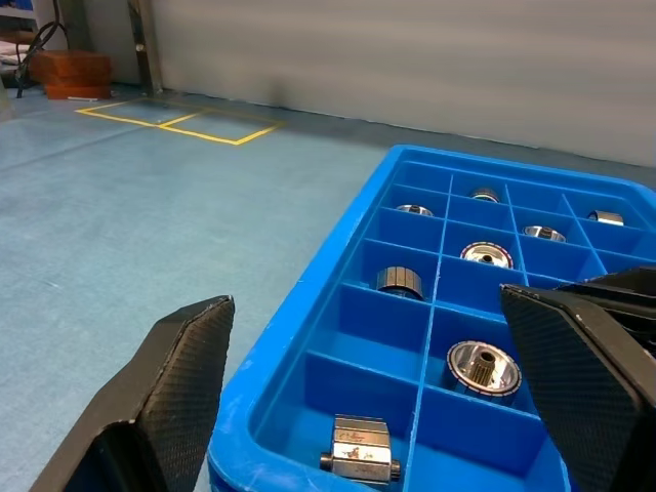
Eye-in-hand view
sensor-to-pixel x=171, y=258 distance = 12 in
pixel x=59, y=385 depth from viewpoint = 8 in
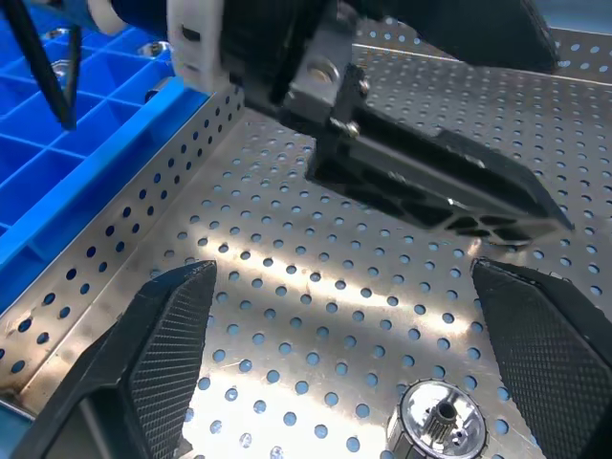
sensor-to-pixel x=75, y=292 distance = 8 in
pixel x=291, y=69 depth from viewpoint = 4 in
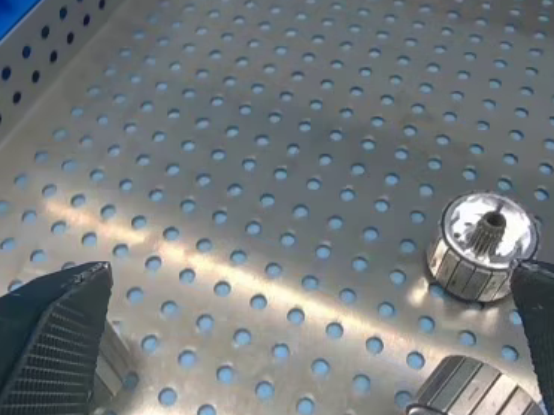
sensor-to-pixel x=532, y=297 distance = 4 in
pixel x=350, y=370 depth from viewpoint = 9 in
